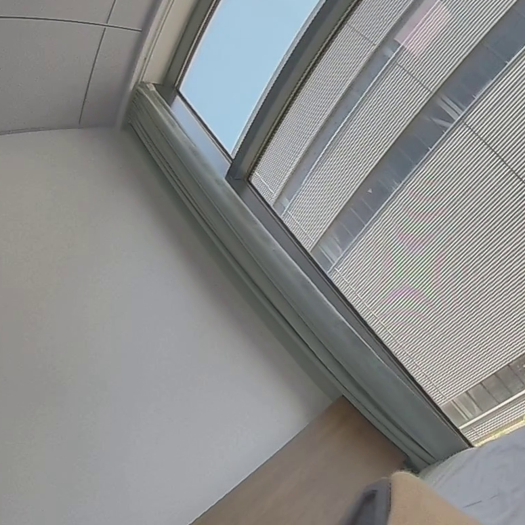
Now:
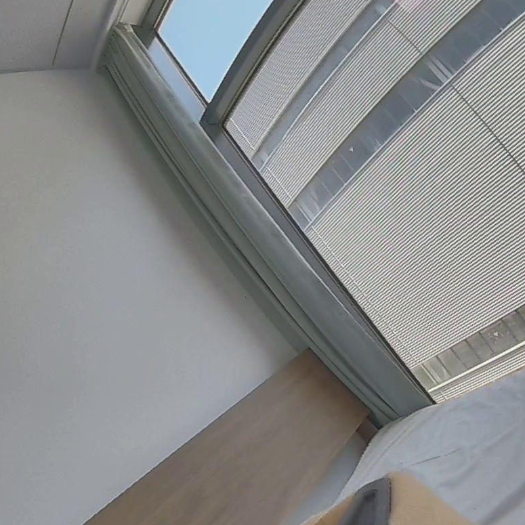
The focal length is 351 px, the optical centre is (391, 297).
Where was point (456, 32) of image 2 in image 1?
[464, 71]
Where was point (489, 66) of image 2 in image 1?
[499, 102]
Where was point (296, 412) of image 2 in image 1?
[331, 458]
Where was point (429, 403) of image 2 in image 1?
[466, 446]
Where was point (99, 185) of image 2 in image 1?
[125, 241]
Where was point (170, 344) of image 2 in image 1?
[203, 396]
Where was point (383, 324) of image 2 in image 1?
[414, 365]
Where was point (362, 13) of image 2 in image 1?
[371, 57]
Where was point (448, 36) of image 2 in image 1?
[456, 76]
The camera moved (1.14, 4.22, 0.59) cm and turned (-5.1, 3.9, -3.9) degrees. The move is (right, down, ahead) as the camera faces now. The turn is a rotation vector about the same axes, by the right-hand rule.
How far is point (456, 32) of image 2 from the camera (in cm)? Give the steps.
In image 1: (464, 71)
Lens distortion: too large to triangulate
Depth ≈ 98.4 cm
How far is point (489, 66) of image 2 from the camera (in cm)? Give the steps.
In image 1: (499, 102)
Lens distortion: too large to triangulate
Depth ≈ 98.4 cm
